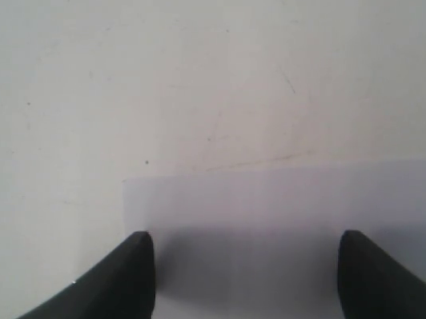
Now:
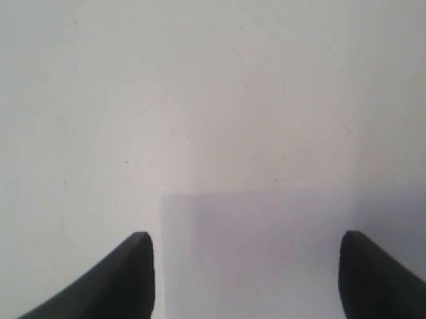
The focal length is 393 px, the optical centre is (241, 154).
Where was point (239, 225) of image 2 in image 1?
[168, 179]
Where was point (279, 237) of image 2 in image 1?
[213, 195]
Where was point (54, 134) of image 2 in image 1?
out of view
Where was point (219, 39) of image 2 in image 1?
out of view
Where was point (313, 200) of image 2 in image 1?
[256, 156]
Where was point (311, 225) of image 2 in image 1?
[251, 185]
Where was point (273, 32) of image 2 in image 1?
out of view
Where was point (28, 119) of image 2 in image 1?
out of view
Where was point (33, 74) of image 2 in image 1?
out of view
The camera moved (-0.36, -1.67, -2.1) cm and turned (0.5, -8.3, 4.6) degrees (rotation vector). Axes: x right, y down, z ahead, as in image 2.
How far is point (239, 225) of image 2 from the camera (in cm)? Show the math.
Same point in image 1: (168, 179)
Lens distortion: small
With the camera's turn undone = (168, 179) rotated by (-0.5, 8.3, -4.6) degrees = (228, 185)
Shift in y = 185 - 225 = -40 px
Pixels from centre = 185 - 154 = 31 px
Depth = (focal length · move down - pixels from centre · move ahead) / shift = (393 · (-1.67) - 31 · (-2.1)) / (-40) = (-656.31 - (-65.1)) / (-40) = -591.21 / (-40) = 14.8 cm
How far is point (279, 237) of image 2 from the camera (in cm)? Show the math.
Same point in image 1: (213, 195)
Lens distortion: small
With the camera's turn undone = (213, 195) rotated by (-0.5, 8.3, -4.6) degrees = (273, 198)
Shift in y = 198 - 237 = -39 px
Pixels from centre = 198 - 154 = 44 px
Depth = (focal length · move down - pixels from centre · move ahead) / shift = (393 · (-1.67) - 44 · (-2.1)) / (-39) = (-656.31 - (-92.4)) / (-39) = -563.91 / (-39) = 14.5 cm
